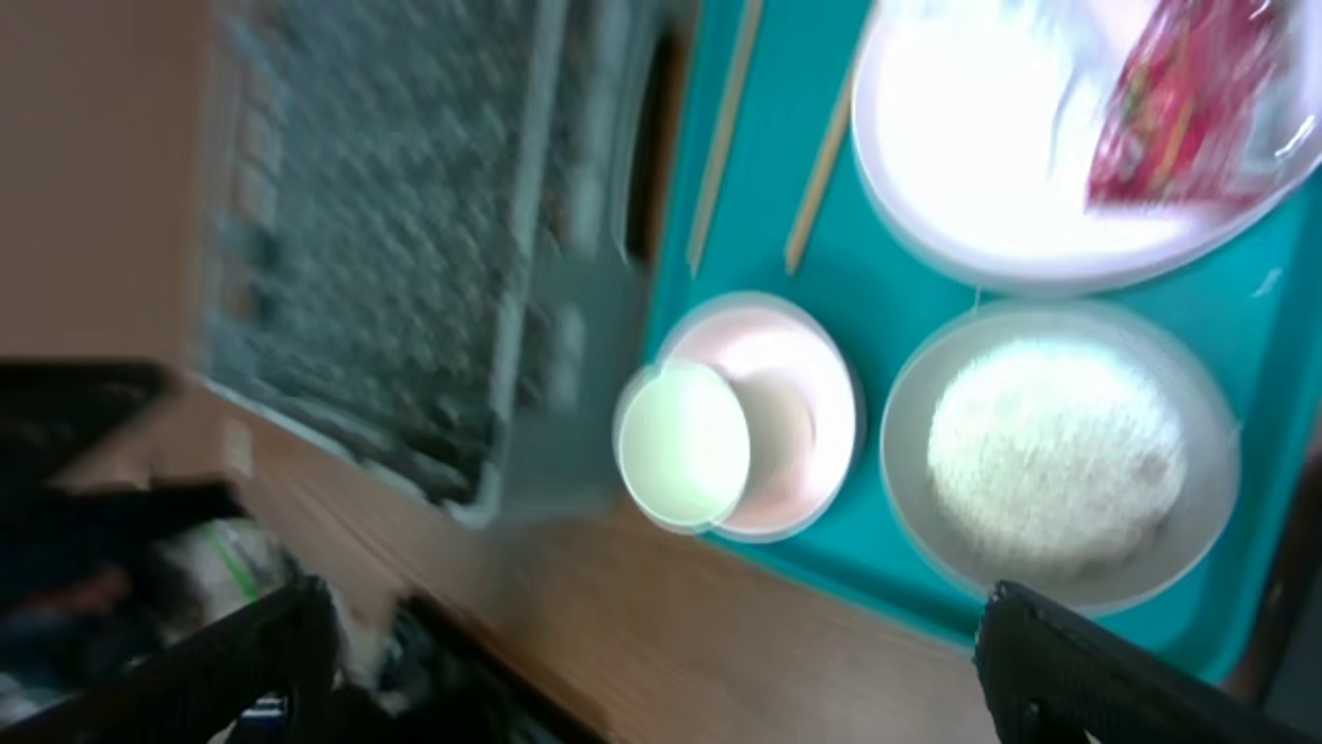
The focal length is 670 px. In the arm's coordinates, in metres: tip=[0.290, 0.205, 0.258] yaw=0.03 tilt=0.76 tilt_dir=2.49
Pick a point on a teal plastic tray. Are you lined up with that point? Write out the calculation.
Teal plastic tray: at (1236, 302)
Spot straight below the gripper: (995, 455)
Error right in the picture: about 0.085 m
Error up in the picture: about 0.064 m
Picture right, in the arm's axes = (cos(yaw), sin(yaw)) = (cos(0.03), sin(0.03)) = (1.000, 0.030)
Picture up, in the arm's axes = (-sin(yaw), cos(yaw)) = (-0.030, 1.000)
Move = error right * picture right + error up * picture up = 0.085 * (1.000, 0.030) + 0.064 * (-0.030, 1.000) = (0.083, 0.067) m
Goal = tip + move = (0.290, 0.205) + (0.083, 0.067) = (0.373, 0.272) m
Length of the move = sqrt(0.083^2 + 0.067^2) = 0.107 m
Lined up (within 0.02 m)? 0.107 >= 0.02, so no
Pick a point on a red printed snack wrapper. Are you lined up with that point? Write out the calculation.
Red printed snack wrapper: at (1186, 131)
Spot straight below the gripper: (995, 455)
Error right in the picture: about 0.069 m
Error up in the picture: about 0.131 m
Picture right, in the arm's axes = (cos(yaw), sin(yaw)) = (cos(0.03), sin(0.03)) = (1.000, 0.030)
Picture up, in the arm's axes = (-sin(yaw), cos(yaw)) = (-0.030, 1.000)
Move = error right * picture right + error up * picture up = 0.069 * (1.000, 0.030) + 0.131 * (-0.030, 1.000) = (0.065, 0.133) m
Goal = tip + move = (0.290, 0.205) + (0.065, 0.133) = (0.355, 0.338) m
Length of the move = sqrt(0.065^2 + 0.133^2) = 0.148 m
Lined up (within 0.02 m)? 0.148 >= 0.02, so no
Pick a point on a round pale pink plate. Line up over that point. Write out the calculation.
Round pale pink plate: at (746, 333)
Spot straight below the gripper: (995, 455)
Error right in the picture: about -0.117 m
Error up in the picture: about 0.059 m
Picture right, in the arm's axes = (cos(yaw), sin(yaw)) = (cos(0.03), sin(0.03)) = (1.000, 0.030)
Picture up, in the arm's axes = (-sin(yaw), cos(yaw)) = (-0.030, 1.000)
Move = error right * picture right + error up * picture up = -0.117 * (1.000, 0.030) + 0.059 * (-0.030, 1.000) = (-0.119, 0.055) m
Goal = tip + move = (0.290, 0.205) + (-0.119, 0.055) = (0.171, 0.260) m
Length of the move = sqrt((-0.119)^2 + 0.055^2) = 0.131 m
Lined up before the move (within 0.02 m)? 0.131 >= 0.02, so no
